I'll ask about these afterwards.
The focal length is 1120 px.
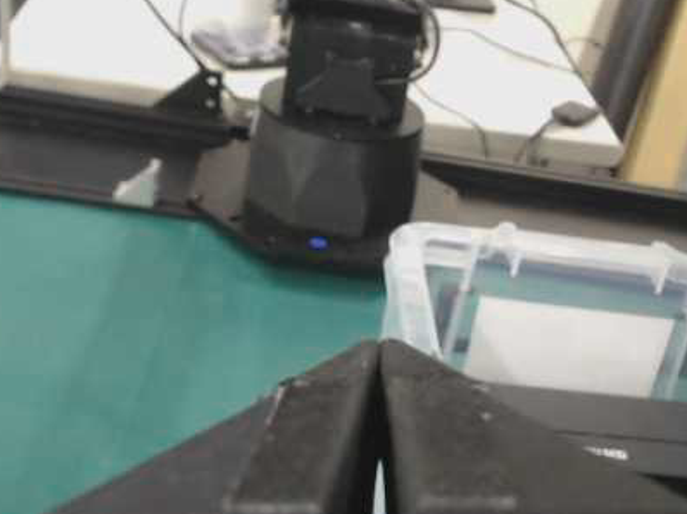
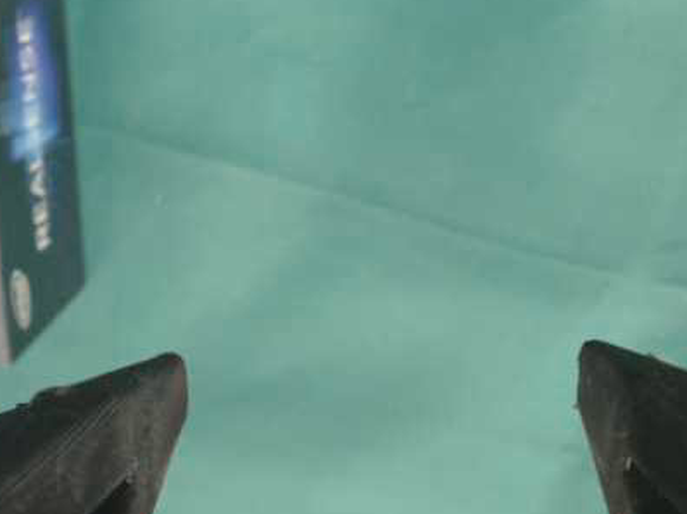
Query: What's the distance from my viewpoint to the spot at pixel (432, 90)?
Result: 0.433 metres.
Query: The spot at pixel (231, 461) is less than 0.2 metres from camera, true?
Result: Nope
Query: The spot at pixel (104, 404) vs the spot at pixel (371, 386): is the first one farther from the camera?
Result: Nope
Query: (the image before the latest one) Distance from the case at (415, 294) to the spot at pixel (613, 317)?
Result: ~0.120 metres
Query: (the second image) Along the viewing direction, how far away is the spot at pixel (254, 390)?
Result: The camera is 0.468 metres from the spot at pixel (254, 390).
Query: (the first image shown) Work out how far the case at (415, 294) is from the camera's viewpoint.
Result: 0.463 metres, roughly.
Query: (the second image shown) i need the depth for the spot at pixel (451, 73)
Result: Estimated at 0.431 metres.
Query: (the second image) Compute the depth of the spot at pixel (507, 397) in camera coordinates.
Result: The camera is 0.462 metres from the spot at pixel (507, 397).
